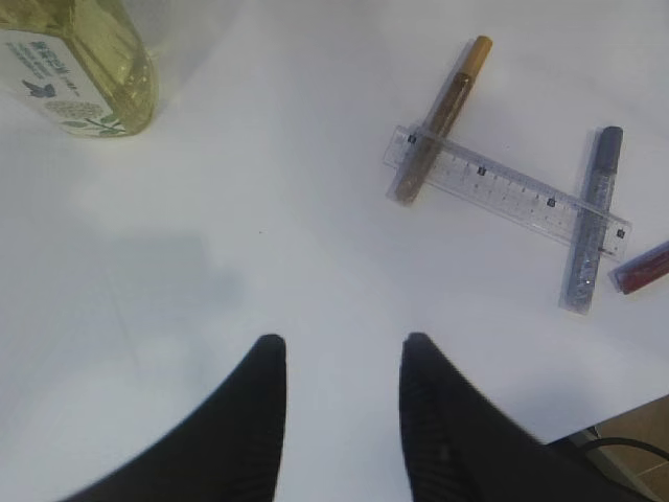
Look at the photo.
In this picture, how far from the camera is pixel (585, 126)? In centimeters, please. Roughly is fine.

36 cm

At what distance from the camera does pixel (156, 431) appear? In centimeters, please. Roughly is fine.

30 cm

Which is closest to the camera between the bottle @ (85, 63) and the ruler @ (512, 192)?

the bottle

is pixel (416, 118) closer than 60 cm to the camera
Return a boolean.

true

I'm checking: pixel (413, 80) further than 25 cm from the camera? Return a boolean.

true

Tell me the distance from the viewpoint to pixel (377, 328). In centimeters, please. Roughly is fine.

32 cm

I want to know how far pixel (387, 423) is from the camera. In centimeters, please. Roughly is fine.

32 cm

